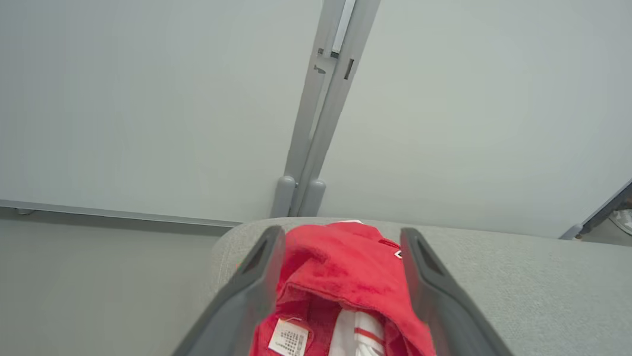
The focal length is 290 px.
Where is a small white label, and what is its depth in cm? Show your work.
Location: (289, 339)
Endpoints: (272, 334), (305, 347)
Apparent size = √((305 − 272)² + (347 − 334)²) = 35 px
True size ≈ 2.6 cm
Distance from the camera = focal length × true size / apparent size = 290 × 2.6 / 35 = 21.5 cm
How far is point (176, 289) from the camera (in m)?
0.618
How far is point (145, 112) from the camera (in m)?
0.506
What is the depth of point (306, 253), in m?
0.222
